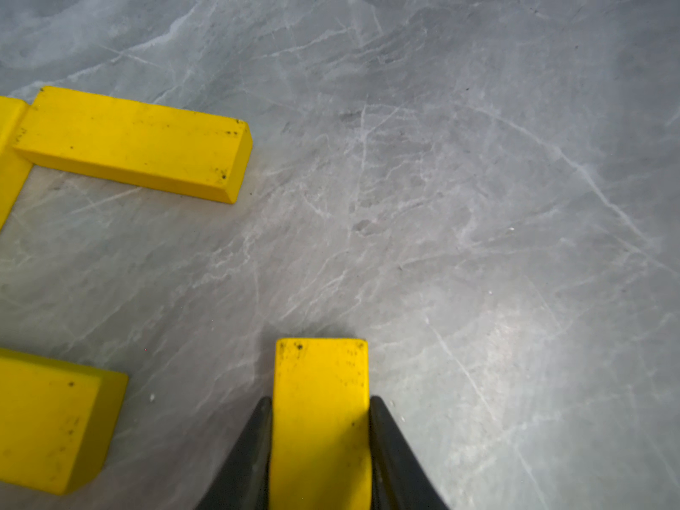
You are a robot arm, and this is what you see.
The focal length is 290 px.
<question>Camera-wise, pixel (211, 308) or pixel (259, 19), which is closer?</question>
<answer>Pixel (211, 308).</answer>
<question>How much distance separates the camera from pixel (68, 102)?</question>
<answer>~11.0 centimetres.</answer>
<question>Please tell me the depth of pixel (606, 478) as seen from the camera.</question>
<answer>~10.1 centimetres.</answer>
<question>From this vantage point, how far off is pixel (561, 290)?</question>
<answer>~11.7 centimetres.</answer>
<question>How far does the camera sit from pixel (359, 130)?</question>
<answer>~13.1 centimetres.</answer>
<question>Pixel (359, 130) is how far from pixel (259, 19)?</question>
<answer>~8.2 centimetres.</answer>
